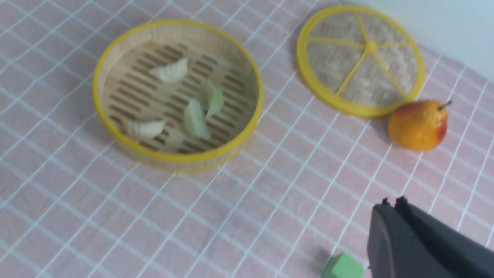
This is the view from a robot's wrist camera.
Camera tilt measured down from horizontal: 67°
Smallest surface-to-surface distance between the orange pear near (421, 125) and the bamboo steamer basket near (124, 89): 7.8 inches
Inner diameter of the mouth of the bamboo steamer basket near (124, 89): 8.2 inches
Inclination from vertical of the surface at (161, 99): 86°
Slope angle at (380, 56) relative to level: 4°
